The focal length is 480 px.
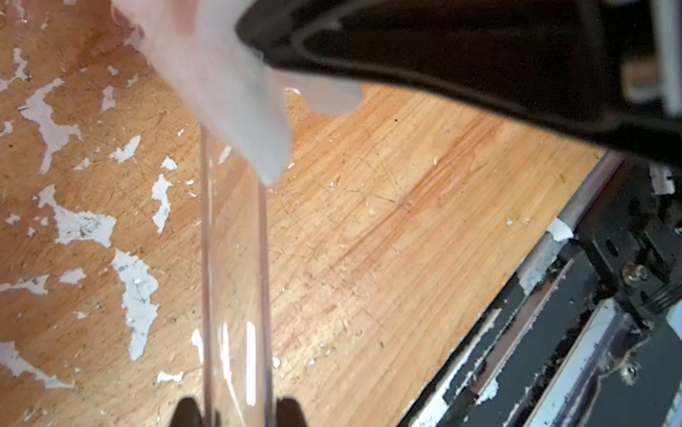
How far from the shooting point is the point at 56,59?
0.173 m

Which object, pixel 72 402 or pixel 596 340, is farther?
pixel 596 340

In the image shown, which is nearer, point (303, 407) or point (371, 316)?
point (303, 407)

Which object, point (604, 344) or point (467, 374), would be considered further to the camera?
point (604, 344)

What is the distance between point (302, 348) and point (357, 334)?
2.8cm

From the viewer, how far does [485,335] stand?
275 mm

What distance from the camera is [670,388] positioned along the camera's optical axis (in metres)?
0.338

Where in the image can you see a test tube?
[232,301]

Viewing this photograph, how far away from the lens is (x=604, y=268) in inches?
12.68

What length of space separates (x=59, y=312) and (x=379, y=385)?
0.463 ft

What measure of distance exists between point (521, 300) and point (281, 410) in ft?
0.742

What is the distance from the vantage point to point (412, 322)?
0.816 ft

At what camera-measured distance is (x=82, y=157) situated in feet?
0.575

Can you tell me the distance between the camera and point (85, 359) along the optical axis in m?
0.170

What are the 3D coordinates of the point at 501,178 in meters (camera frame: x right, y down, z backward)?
(0.087, -0.021, -0.295)

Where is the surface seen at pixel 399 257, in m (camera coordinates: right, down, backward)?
(0.026, 0.018, -0.250)

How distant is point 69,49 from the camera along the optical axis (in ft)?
0.579

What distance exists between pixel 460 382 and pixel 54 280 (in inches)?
7.62
